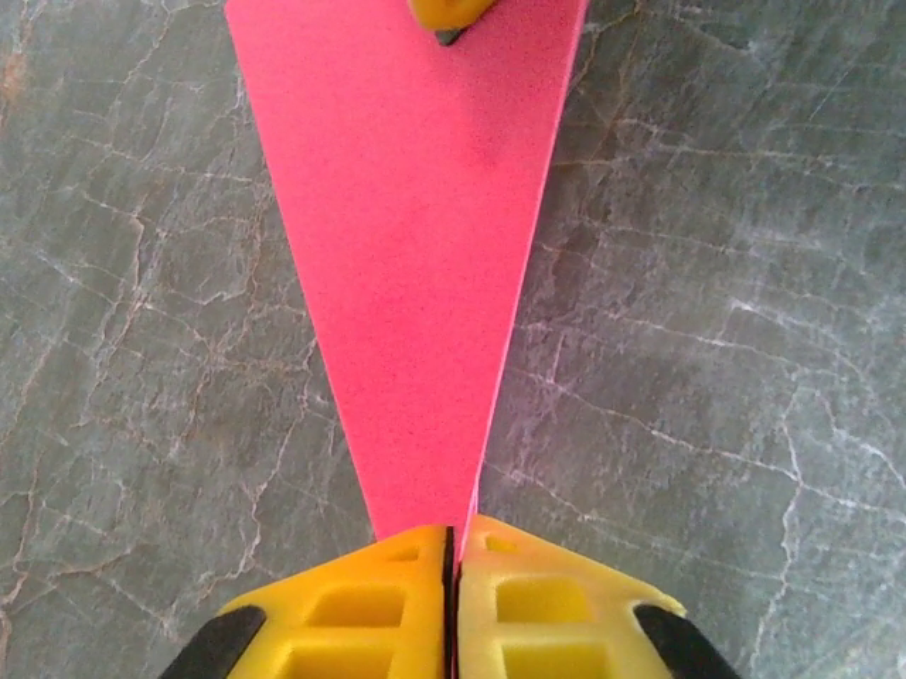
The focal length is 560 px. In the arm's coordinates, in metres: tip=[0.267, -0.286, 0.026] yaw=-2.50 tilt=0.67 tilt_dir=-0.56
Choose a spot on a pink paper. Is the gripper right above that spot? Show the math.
Pink paper: pixel (416, 194)
Spot straight below the gripper: (474, 532)
Offset right in the picture ≈ -0.005 m
Offset up in the picture ≈ 0.062 m
Picture right, in the arm's axes = (cos(yaw), sin(yaw)) = (cos(-2.50), sin(-2.50)) = (-0.801, -0.598)
Picture up, in the arm's axes = (-sin(yaw), cos(yaw)) = (0.598, -0.801)
Move = offset right · picture right + offset up · picture up = -0.005 · (-0.801, -0.598) + 0.062 · (0.598, -0.801) = (0.041, -0.047) m
Target = tip + move = (0.267, -0.286) + (0.041, -0.047) = (0.308, -0.333) m
Length of the move = √(0.041² + (-0.047)²) = 0.062 m
Lined up (within 0.02 m)? 0.062 ≥ 0.02, so no
